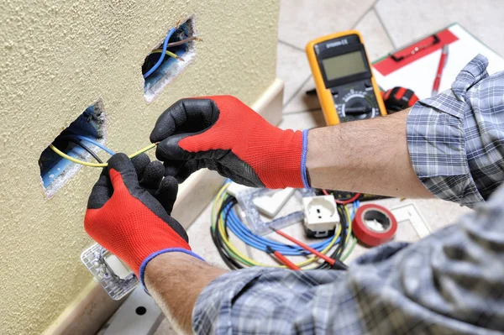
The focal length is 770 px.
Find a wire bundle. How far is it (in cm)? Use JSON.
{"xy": [265, 243], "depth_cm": 111.4}
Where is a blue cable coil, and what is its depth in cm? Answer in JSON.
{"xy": [268, 242], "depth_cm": 111.5}
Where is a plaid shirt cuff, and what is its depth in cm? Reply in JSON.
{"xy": [457, 137], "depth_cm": 87.1}
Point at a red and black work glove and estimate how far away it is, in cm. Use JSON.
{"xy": [229, 143], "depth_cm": 91.7}
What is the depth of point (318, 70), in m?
1.211
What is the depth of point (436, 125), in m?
0.883
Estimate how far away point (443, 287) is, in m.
0.642
